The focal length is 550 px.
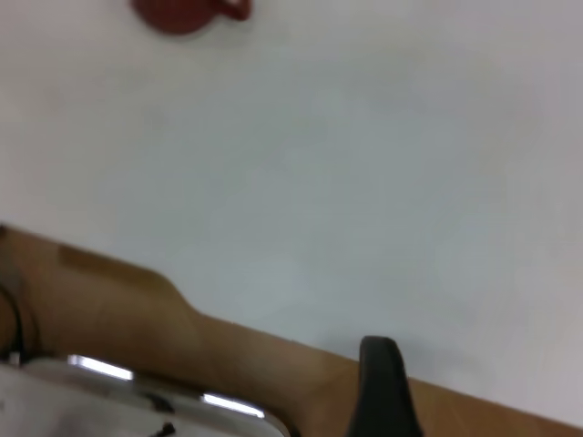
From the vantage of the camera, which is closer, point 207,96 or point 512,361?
point 512,361

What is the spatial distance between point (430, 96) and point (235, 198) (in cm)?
21.7

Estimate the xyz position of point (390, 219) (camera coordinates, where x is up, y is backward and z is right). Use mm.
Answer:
(3, -526, 99)

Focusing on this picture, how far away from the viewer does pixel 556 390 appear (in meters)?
0.499

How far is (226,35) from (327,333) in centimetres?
30.9

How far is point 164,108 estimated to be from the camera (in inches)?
21.48

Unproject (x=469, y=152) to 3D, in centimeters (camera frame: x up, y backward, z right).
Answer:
(6.8, -53.8, 17.7)

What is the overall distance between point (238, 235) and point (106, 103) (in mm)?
185

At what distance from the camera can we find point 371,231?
0.524 m

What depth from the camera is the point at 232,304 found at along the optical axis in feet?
1.678

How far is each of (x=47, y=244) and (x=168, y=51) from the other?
22.3 centimetres

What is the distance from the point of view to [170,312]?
518 mm

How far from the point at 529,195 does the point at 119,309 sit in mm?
403

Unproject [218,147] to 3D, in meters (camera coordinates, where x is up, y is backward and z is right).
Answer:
(0.074, -0.539, -0.066)

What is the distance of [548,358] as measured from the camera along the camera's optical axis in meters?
0.504

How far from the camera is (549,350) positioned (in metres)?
0.505

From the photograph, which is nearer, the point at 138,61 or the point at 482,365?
the point at 482,365

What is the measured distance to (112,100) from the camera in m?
0.547

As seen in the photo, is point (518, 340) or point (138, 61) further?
point (138, 61)

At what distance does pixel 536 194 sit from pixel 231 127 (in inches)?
11.75

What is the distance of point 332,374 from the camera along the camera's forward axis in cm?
50.3
